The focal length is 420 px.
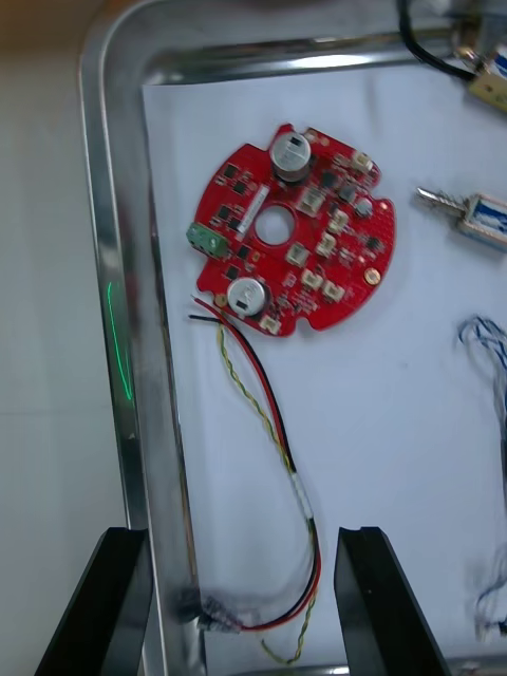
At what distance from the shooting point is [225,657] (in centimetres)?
22.1

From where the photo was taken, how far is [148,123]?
0.192 meters

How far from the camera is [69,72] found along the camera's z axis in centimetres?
19.2

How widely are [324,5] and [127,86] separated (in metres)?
0.088

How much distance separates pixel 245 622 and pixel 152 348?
0.156 m

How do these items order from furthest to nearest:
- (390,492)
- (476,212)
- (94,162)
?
1. (390,492)
2. (476,212)
3. (94,162)

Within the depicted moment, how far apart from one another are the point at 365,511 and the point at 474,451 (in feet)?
0.203

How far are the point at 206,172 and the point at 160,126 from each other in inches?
1.18

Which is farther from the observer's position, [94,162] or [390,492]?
[390,492]

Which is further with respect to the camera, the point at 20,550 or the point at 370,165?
the point at 20,550

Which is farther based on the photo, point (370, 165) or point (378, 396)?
point (378, 396)

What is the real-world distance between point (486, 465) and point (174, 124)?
0.736 ft

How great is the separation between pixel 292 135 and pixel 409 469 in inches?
6.53

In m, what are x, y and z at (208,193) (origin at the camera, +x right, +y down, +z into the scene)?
(-0.017, -0.066, 0.192)

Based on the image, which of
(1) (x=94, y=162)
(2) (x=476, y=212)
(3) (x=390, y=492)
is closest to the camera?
(1) (x=94, y=162)

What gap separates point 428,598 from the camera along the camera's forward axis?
216 millimetres

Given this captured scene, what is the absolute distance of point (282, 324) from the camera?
0.621 ft

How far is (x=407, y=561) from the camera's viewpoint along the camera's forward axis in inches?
8.42

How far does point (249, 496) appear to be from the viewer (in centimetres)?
21.1

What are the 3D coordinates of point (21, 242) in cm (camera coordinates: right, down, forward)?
(-10.8, -4.6, 20.1)

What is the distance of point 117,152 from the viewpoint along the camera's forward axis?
170 mm

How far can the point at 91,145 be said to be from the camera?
164 mm

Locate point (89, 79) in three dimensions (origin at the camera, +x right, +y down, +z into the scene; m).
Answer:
(-0.061, -0.101, 0.162)
